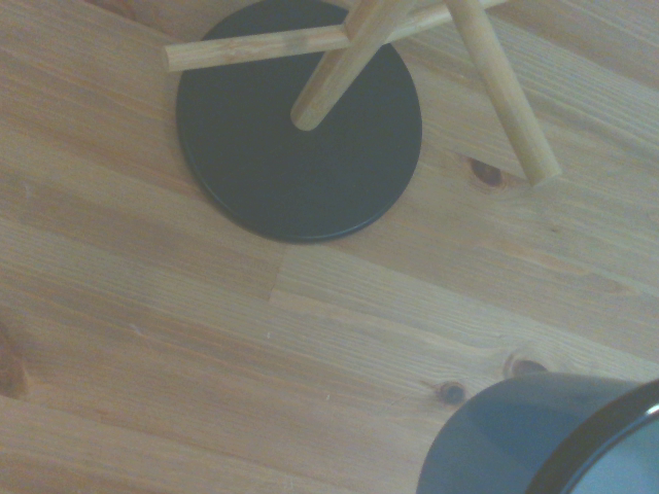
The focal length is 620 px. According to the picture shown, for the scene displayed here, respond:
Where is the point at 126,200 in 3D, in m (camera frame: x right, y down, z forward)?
(-0.119, -0.032, 0.372)

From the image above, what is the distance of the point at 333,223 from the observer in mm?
386

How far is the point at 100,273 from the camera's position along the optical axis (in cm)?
36.4

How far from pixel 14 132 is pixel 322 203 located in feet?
0.600

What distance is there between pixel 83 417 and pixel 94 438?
0.013 m

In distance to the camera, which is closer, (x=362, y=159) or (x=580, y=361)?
(x=362, y=159)

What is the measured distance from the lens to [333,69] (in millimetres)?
297

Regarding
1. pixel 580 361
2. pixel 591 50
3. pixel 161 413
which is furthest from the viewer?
pixel 591 50

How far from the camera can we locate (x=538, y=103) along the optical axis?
448mm

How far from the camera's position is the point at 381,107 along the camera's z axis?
1.321 ft

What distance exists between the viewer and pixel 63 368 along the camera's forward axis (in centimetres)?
35.3

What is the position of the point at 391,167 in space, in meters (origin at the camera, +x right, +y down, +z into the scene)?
(0.042, -0.056, 0.399)

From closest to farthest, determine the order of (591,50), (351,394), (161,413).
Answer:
1. (161,413)
2. (351,394)
3. (591,50)

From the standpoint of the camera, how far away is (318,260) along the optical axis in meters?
0.396

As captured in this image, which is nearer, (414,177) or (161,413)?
(161,413)

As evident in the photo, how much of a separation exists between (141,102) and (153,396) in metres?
0.177

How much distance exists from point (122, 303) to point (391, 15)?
0.738 feet

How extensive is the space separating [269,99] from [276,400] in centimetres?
18.5

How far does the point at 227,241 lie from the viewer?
384 mm

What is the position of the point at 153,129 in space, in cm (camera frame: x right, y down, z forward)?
(-10.5, -7.6, 38.1)

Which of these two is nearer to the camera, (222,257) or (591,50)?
(222,257)

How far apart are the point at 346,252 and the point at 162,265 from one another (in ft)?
0.377

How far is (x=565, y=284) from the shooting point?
436mm
